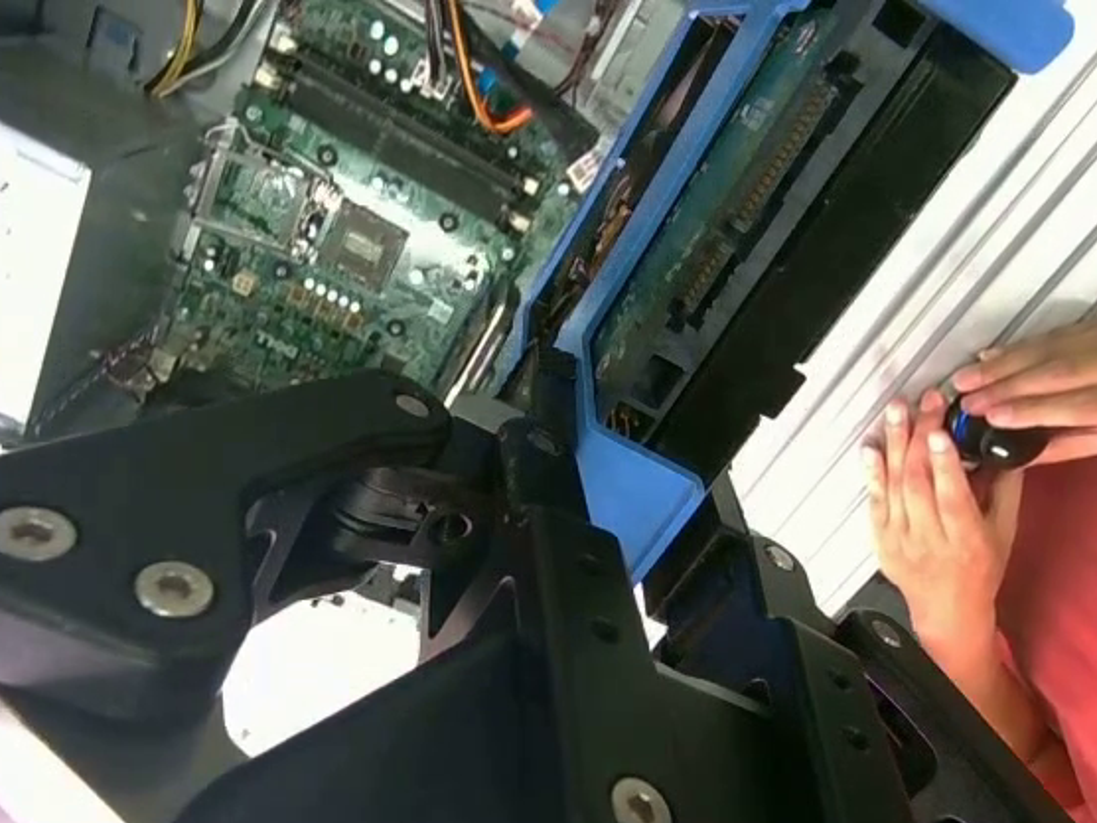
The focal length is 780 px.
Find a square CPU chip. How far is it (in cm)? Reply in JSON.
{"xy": [362, 245], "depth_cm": 46.4}
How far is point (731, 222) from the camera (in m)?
0.12
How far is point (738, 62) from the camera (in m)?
0.13
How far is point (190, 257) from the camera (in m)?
0.47
